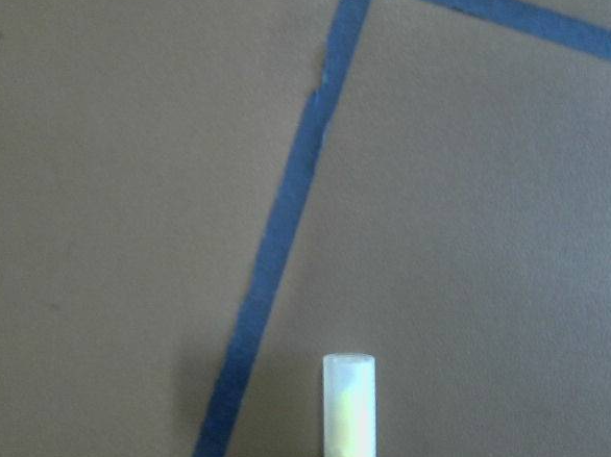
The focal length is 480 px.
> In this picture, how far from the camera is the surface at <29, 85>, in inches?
6.4 in.
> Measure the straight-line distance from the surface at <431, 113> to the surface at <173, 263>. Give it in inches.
I get 3.9 in.
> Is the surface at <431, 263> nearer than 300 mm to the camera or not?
yep
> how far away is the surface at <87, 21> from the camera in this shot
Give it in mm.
Close to 163 mm.
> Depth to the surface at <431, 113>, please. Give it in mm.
162 mm.
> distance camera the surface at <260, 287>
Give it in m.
Somewhere near 0.158 m.
